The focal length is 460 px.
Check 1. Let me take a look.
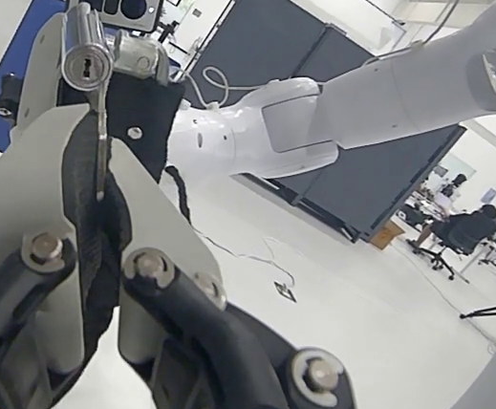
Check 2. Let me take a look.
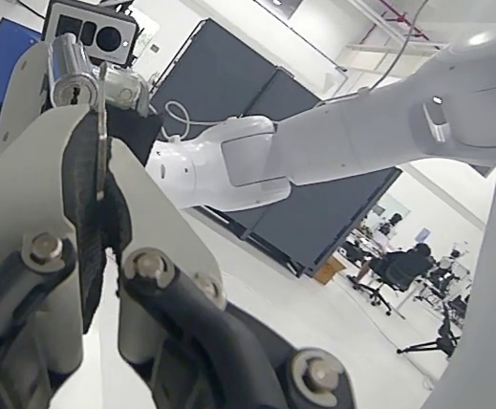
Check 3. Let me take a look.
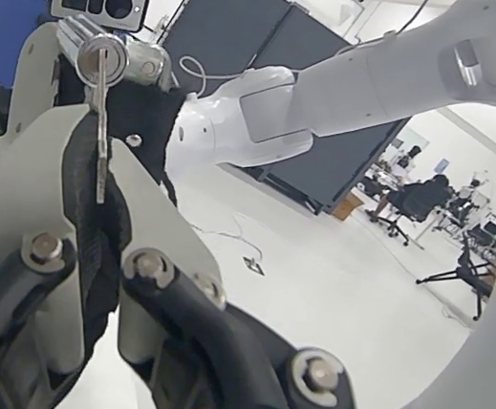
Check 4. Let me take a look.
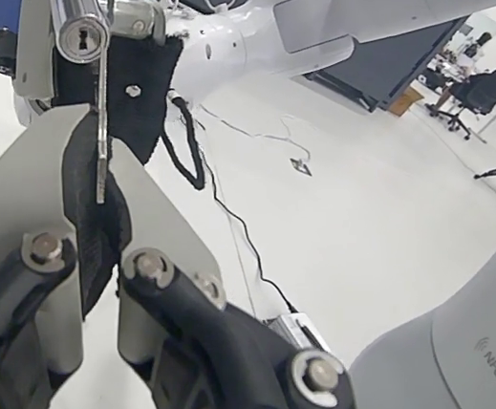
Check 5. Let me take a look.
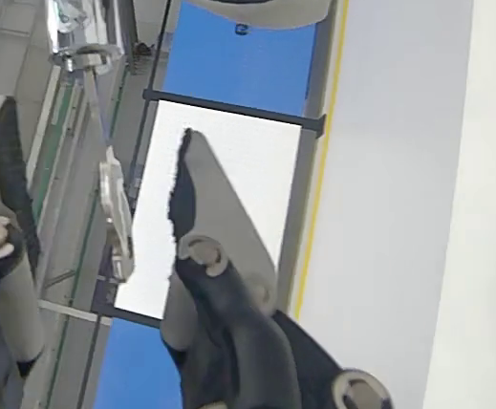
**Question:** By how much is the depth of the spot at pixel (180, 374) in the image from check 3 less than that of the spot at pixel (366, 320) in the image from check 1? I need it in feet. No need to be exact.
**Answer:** 11

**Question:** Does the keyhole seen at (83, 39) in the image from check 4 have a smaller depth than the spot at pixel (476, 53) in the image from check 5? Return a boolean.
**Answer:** true

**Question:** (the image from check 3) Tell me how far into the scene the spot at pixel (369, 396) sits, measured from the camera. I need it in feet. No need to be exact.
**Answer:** 8

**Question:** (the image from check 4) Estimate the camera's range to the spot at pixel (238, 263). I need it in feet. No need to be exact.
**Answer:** 6

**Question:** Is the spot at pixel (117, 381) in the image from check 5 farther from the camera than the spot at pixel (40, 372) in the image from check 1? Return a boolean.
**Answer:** true

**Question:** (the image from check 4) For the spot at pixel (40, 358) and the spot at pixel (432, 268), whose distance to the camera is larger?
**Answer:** spot at pixel (432, 268)

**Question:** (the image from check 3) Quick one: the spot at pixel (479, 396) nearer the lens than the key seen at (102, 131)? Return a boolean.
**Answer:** false

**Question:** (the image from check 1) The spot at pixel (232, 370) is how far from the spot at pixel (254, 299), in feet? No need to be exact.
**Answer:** 8

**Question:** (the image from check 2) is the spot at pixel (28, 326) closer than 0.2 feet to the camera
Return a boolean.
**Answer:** false

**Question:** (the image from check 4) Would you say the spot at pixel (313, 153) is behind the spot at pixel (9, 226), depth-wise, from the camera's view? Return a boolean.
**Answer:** true

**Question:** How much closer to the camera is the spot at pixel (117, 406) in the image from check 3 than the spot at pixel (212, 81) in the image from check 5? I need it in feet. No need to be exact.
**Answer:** 9

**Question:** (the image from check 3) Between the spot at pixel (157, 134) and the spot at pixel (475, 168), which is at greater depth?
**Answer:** spot at pixel (475, 168)

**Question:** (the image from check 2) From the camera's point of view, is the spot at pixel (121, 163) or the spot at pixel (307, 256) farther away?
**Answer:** spot at pixel (307, 256)

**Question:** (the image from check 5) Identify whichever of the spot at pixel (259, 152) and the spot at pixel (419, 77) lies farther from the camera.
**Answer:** spot at pixel (259, 152)

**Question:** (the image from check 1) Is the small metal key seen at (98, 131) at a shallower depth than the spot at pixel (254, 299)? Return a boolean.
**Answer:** true

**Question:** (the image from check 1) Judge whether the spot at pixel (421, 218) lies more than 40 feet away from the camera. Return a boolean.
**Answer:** false

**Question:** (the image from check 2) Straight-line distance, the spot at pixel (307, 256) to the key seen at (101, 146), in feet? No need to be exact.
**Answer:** 16

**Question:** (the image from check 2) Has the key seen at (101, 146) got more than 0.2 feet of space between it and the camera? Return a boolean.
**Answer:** true

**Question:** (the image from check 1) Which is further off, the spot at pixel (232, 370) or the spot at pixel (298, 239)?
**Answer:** spot at pixel (298, 239)

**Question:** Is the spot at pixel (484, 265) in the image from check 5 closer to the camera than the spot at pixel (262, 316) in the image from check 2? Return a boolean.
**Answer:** true

